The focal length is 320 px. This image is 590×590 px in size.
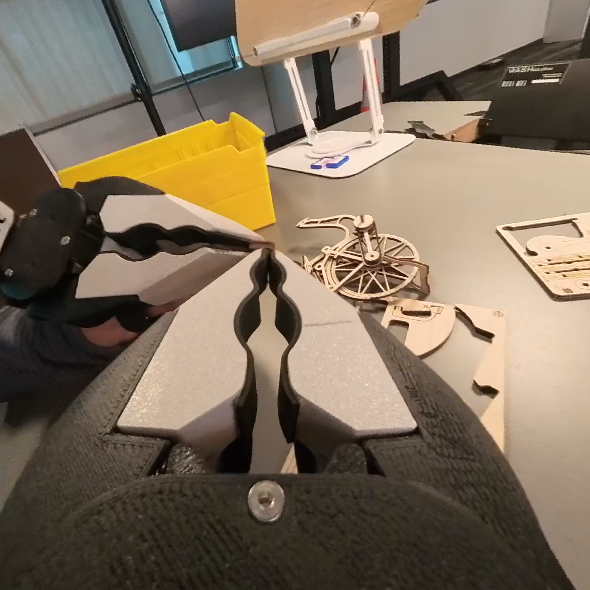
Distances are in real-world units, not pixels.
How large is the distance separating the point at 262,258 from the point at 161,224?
0.238 feet

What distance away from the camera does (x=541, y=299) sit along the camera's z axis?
218 millimetres

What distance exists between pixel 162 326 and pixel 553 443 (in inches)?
6.95

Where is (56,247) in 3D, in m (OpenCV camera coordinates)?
(-0.136, -0.027, 0.167)

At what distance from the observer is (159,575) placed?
4.3 cm

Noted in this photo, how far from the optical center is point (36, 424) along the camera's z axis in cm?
21.9

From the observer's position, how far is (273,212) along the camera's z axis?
0.37 meters

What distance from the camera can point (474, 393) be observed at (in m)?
0.18

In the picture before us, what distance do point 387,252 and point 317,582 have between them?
0.778 ft

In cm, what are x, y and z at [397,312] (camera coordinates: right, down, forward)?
(7.0, 1.1, 22.8)

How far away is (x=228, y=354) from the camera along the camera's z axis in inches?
3.20

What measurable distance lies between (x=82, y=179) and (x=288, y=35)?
36.9cm

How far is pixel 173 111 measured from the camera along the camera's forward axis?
2330mm

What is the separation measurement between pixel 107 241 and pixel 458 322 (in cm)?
23.0

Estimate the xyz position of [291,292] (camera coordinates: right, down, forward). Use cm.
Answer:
(-0.2, -0.1, 10.5)

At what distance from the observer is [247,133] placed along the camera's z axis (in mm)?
386

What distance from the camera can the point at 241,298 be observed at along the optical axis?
0.10 metres

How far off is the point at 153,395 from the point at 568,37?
5.67 meters
